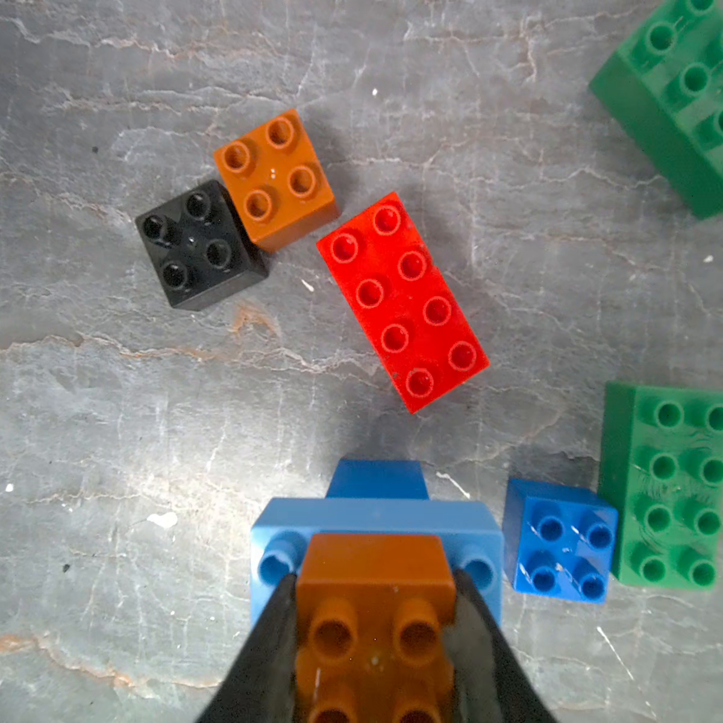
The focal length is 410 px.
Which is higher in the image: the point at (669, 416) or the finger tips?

In the image, the point at (669, 416) appears higher than the finger tips.

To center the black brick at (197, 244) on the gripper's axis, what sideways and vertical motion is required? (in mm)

Move the gripper 61 mm left and 59 mm up.

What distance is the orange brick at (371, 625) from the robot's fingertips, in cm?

Approximately 1.5 cm.

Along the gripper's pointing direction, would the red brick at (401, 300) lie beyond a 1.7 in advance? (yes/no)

Yes

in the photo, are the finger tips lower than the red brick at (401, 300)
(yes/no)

Yes.

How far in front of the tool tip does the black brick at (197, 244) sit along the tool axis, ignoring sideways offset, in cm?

Close to 7.6 cm.

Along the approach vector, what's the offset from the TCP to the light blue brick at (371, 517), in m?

Close to 0.017 m.

